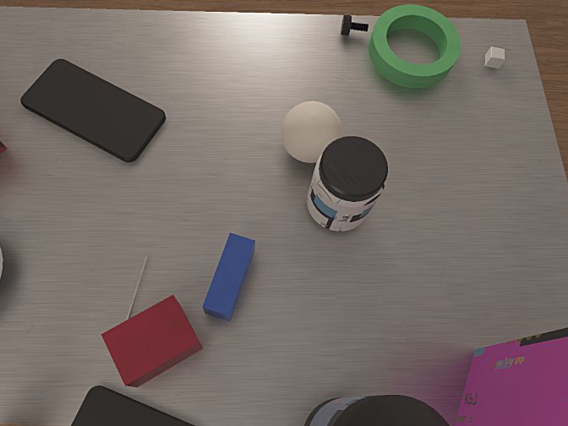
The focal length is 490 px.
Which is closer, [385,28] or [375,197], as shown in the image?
[375,197]

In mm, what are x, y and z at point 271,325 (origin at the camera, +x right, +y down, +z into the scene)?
(-12, 113, 491)

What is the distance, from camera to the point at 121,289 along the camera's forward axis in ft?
1.618

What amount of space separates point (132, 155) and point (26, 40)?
0.702ft

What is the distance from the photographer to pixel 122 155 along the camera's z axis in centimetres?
53.8

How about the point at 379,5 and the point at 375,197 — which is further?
the point at 379,5

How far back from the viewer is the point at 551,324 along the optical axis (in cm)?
51.1

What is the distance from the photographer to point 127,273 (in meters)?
0.500

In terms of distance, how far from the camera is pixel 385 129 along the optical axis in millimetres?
583

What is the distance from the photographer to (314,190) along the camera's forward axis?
48.7cm

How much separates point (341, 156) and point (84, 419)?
336 millimetres

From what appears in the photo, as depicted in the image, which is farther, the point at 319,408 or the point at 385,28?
the point at 385,28

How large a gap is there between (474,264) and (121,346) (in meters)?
0.367

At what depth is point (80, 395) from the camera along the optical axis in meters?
0.455

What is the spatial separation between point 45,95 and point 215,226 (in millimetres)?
253

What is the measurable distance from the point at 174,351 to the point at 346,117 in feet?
1.083

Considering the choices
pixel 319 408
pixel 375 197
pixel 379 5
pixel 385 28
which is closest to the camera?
pixel 319 408

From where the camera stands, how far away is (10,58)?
1.913 ft

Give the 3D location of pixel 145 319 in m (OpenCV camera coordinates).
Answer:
(-0.123, 0.095, 0.435)

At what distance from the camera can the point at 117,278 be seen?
1.631 feet

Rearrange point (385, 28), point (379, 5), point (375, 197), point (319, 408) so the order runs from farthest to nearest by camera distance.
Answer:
point (379, 5)
point (385, 28)
point (375, 197)
point (319, 408)

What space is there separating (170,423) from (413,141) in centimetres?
40.0

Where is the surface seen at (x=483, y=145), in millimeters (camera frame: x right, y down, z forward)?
(237, -80, 584)
